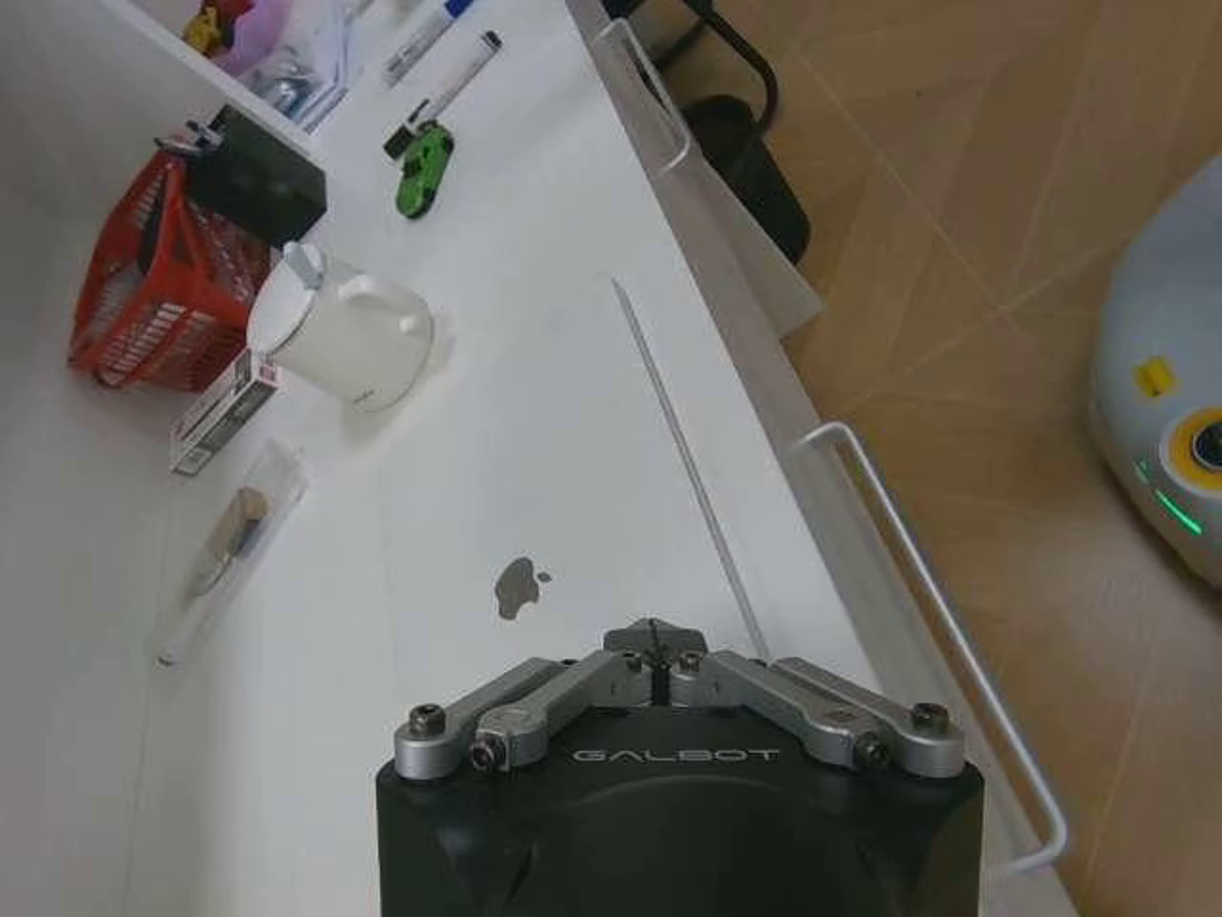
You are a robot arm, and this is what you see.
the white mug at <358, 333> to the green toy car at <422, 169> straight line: 193 mm.
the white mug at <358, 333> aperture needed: 120 mm.
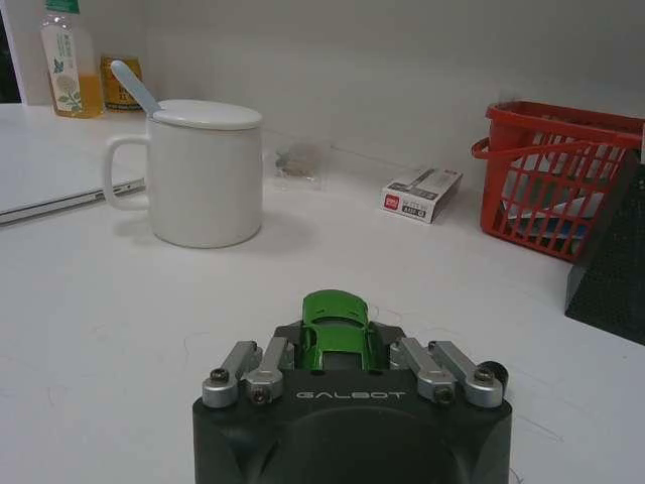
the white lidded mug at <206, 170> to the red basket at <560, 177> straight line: 283 mm.
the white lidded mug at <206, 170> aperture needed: 111 mm.
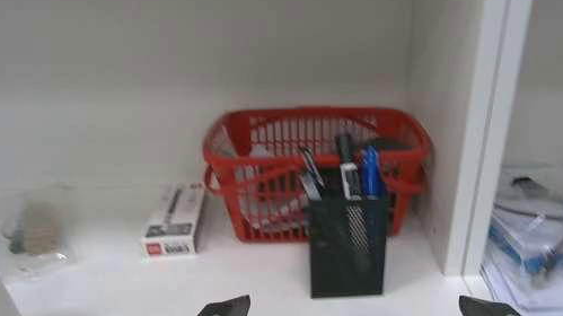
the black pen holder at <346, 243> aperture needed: 70 mm.
